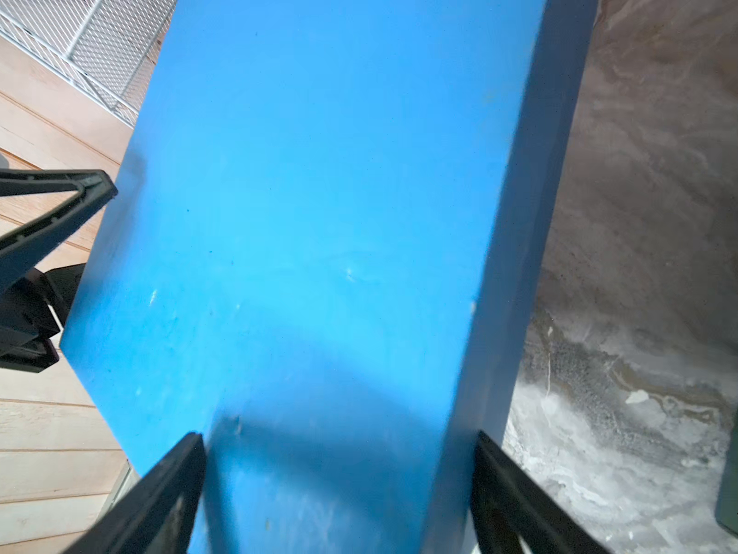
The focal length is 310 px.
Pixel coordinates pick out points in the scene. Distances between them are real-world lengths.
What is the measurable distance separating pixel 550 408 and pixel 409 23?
26.6cm

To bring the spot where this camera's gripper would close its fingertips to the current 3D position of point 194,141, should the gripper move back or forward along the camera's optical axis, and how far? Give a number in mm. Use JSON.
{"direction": "forward", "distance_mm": 44}

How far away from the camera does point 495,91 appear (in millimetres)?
69

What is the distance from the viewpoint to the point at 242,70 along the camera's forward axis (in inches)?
5.06

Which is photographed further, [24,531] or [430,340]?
[24,531]

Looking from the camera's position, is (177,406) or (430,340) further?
(177,406)

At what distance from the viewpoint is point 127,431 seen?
119 mm

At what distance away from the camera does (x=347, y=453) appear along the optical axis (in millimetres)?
74

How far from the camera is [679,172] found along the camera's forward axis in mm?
269

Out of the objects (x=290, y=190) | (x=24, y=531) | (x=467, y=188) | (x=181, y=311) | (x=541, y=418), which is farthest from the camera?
(x=24, y=531)

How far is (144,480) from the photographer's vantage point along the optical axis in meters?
0.070

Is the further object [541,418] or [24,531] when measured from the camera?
[24,531]

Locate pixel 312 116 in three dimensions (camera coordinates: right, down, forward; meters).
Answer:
(-0.019, -0.048, 0.097)

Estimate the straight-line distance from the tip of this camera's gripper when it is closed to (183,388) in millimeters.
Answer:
59

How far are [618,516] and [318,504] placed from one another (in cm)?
24.4

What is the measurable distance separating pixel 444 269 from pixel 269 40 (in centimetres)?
11.7

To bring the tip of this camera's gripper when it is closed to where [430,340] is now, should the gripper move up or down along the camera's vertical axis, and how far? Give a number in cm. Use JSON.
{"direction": "up", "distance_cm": 3.7}

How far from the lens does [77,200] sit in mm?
137

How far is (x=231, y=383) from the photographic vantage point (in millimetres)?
94

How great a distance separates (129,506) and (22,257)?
0.452 ft

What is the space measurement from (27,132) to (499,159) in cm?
52.5

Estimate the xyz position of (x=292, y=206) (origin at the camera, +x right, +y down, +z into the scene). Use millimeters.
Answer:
(-24, -21, 94)

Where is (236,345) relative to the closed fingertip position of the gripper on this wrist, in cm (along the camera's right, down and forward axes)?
(-3.3, -2.9, 0.1)

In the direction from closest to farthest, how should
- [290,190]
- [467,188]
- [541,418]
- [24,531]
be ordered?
[467,188] → [290,190] → [541,418] → [24,531]

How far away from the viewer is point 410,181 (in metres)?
0.075

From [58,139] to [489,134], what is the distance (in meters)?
0.519

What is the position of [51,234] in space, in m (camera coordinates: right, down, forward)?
(-0.150, -0.019, 0.130)
